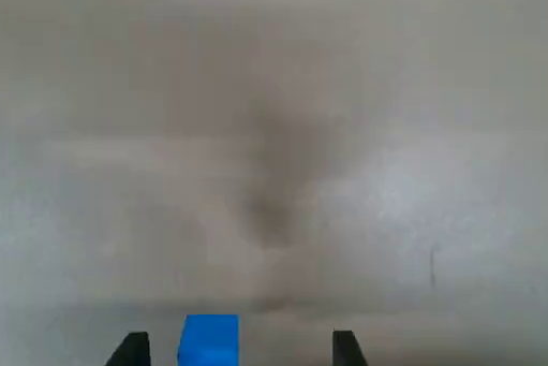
**Question:** gap between jaw tips and the blue cube at x=209, y=365? Don't use digits.
**Answer:** twenty-three millimetres

